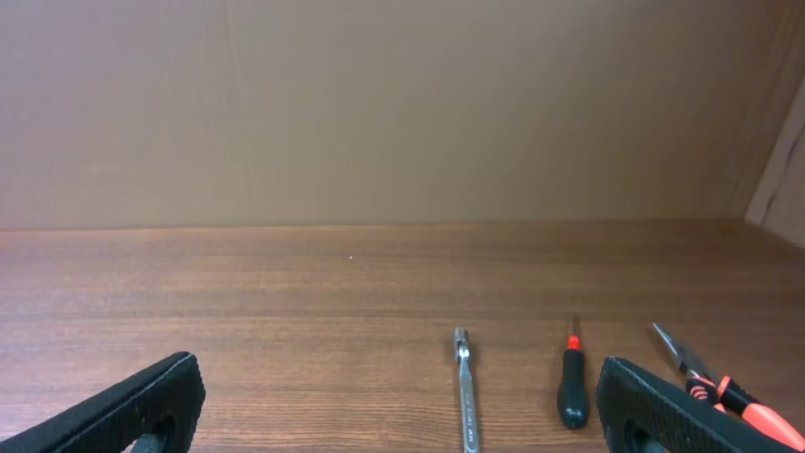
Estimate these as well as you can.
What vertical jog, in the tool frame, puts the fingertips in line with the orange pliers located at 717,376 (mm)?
down by 189 millimeters
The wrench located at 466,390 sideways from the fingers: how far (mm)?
right by 53 millimeters
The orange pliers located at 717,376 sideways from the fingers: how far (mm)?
right by 270 millimeters
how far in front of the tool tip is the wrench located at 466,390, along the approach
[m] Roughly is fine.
0.17 meters
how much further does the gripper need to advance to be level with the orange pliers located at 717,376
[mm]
190 millimeters
